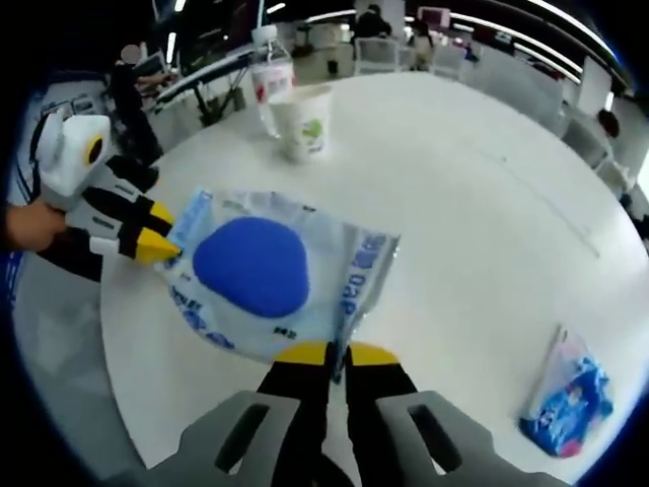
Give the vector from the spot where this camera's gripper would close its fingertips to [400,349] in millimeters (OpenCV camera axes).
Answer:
(31, 10, -6)

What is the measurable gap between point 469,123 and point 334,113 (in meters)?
0.267

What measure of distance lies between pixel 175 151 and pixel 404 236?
475mm

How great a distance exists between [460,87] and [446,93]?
228 millimetres

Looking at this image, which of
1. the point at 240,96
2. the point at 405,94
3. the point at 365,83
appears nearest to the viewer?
the point at 405,94

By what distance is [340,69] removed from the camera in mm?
2916

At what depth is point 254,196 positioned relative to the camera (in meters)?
0.197

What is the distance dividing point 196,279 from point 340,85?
22.42 inches

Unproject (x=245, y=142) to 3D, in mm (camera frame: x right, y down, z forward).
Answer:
(-140, -166, 293)

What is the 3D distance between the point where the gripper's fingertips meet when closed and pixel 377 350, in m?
0.039

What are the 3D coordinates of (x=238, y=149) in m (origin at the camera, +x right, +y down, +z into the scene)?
(-0.145, -0.149, 0.282)

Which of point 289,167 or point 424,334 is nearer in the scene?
point 424,334

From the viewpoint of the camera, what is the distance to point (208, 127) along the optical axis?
0.384 meters

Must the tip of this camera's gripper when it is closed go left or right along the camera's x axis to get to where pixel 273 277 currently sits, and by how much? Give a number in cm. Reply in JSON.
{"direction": "left", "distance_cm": 5.4}

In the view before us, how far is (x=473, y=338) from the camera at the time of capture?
0.118 meters

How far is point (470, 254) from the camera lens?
15.5 centimetres

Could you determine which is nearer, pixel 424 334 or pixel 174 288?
pixel 424 334

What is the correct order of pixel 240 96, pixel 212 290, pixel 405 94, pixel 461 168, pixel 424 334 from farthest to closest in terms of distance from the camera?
pixel 240 96 > pixel 405 94 > pixel 461 168 > pixel 212 290 > pixel 424 334

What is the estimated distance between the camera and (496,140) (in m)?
0.275

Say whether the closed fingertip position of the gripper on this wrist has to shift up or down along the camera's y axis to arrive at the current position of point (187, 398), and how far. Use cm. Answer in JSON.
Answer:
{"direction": "down", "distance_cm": 5.8}

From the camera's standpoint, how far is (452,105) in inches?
14.66

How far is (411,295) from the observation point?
14.2 cm

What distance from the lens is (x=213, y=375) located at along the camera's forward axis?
0.114 metres

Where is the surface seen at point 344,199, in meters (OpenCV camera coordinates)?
(0.010, -0.045, 0.198)

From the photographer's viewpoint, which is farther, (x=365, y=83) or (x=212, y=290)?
(x=365, y=83)

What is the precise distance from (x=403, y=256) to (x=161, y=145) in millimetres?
1846

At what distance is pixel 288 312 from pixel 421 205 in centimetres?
14.9
